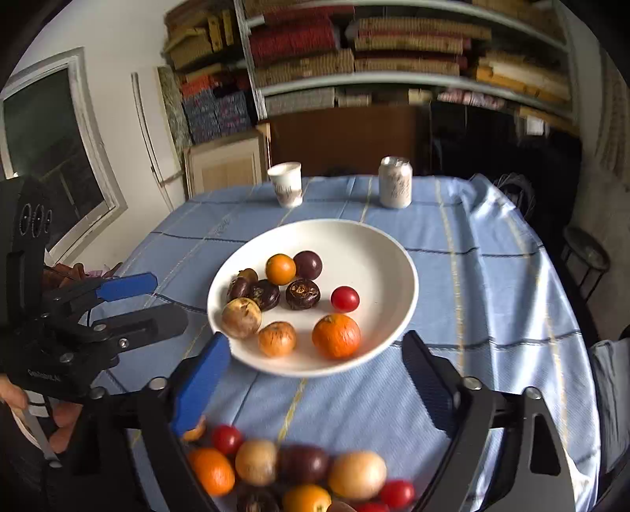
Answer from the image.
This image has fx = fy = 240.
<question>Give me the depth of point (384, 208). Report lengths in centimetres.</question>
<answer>Somewhere near 45.9 cm.</answer>
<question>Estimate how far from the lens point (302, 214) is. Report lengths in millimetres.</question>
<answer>Around 485 mm.</answer>
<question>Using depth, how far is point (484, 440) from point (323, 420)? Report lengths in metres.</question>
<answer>I get 0.182 m.</answer>
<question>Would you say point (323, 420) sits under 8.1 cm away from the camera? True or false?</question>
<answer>false</answer>
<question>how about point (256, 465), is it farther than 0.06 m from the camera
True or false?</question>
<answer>true</answer>
